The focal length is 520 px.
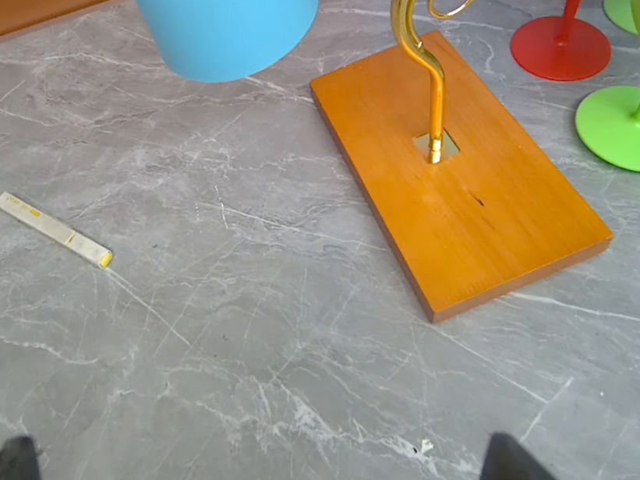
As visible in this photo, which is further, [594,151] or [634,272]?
[594,151]

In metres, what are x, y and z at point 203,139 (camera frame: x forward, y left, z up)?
(0.448, 0.104, 0.085)

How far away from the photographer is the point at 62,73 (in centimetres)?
51.3

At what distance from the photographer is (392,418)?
328 millimetres

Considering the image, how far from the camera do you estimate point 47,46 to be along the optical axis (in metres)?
0.54

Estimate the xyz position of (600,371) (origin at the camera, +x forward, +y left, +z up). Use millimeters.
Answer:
(330, -156, -66)

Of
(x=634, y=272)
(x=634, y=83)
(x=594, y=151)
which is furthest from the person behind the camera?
(x=634, y=83)

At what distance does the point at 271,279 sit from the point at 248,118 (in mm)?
151

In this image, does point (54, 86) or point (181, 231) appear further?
point (54, 86)

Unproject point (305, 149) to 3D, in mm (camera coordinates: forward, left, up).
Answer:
(430, 15, 72)

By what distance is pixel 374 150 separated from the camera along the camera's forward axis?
15.57 inches

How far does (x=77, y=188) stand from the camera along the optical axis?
0.44 m

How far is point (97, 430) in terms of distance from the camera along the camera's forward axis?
1.114ft

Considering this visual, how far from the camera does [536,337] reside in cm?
34.2

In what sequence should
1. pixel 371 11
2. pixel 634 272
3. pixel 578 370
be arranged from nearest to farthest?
pixel 578 370
pixel 634 272
pixel 371 11

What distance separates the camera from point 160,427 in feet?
1.10

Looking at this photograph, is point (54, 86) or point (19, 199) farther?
point (54, 86)

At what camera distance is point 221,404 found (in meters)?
0.34

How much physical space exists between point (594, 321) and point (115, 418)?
0.987 ft

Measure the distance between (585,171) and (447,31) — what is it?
172mm

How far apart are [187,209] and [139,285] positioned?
6.7cm

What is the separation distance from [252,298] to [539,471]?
0.959 feet

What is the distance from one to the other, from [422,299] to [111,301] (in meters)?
0.22
